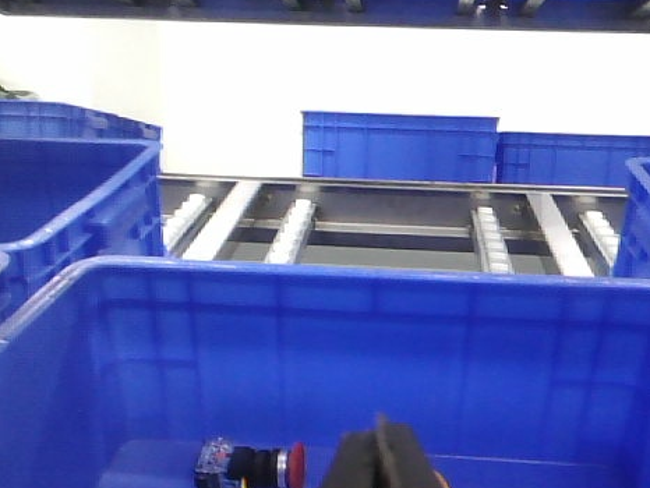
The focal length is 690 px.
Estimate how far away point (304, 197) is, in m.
1.154
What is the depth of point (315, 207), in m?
1.153
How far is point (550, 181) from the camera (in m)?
1.820
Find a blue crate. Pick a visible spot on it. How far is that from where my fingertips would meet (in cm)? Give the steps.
Where the fingertips would meet: pixel (381, 480), depth: about 11.7 cm
Blue crate: pixel (345, 144), depth: about 150.5 cm
Ahead = object depth - fingertip depth = 150.5 - 11.7 = 138.8 cm
Right of the fingertips: about -4.4 cm
Down from the fingertips: about -35.6 cm
Distance = sqrt(ahead^2 + right^2 + down^2) = sqrt(138.8^2 + (-4.4)^2 + (-35.6)^2) = 143.4 cm
